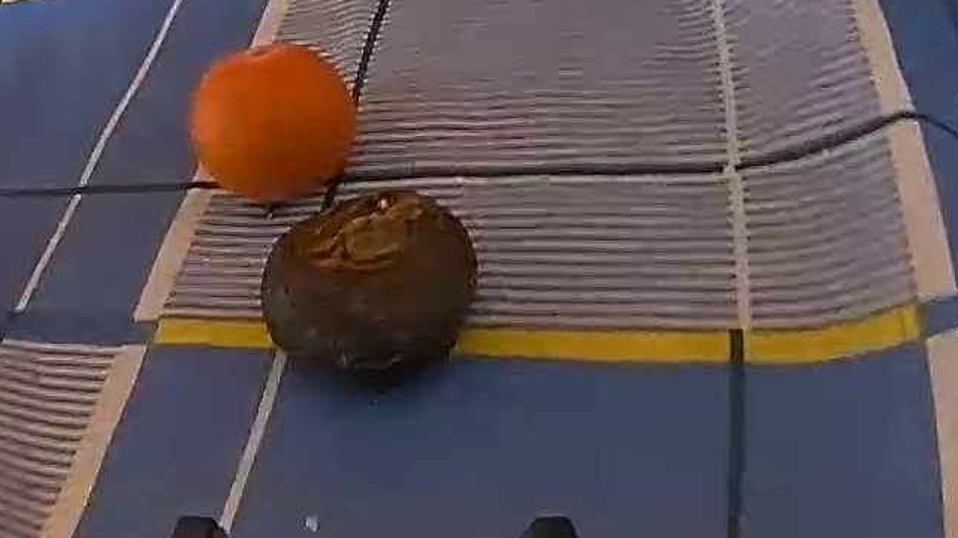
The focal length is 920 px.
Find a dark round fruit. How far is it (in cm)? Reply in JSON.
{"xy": [371, 287], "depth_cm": 17.3}
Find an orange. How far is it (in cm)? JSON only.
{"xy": [271, 112], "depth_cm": 20.7}
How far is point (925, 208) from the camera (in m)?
0.155
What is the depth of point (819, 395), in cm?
15.2
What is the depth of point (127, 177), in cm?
24.6
